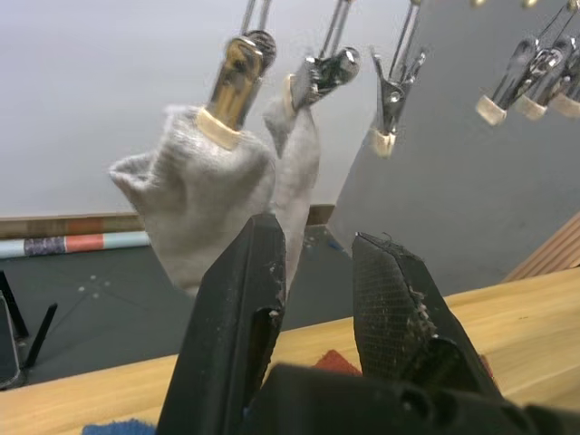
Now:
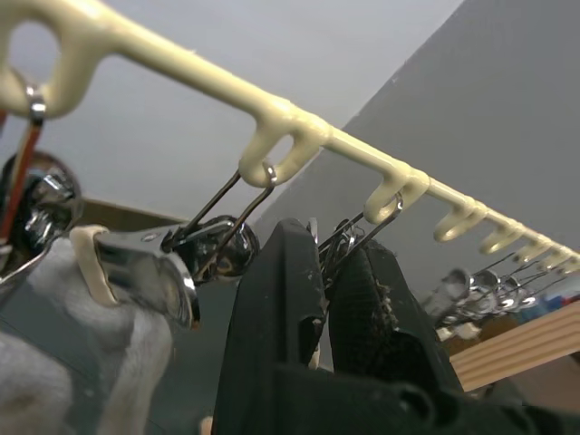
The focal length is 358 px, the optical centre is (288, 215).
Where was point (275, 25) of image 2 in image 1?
out of view
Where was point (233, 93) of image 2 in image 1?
out of view
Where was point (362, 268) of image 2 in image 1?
on the gripper
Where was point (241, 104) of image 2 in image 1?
out of view
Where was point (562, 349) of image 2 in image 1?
out of view
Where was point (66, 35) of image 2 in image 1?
out of view
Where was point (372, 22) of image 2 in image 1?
out of view
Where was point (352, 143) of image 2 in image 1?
out of view
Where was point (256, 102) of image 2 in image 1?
out of view
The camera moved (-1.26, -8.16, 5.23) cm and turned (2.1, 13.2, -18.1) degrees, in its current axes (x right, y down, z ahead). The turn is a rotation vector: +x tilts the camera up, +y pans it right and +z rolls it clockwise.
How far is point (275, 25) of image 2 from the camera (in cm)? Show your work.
Match in image 1: out of view, so can't triangulate
Estimated depth ~ 68.7 cm
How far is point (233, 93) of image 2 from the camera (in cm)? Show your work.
Match in image 1: out of view, so can't triangulate
Estimated depth ~ 7.5 cm
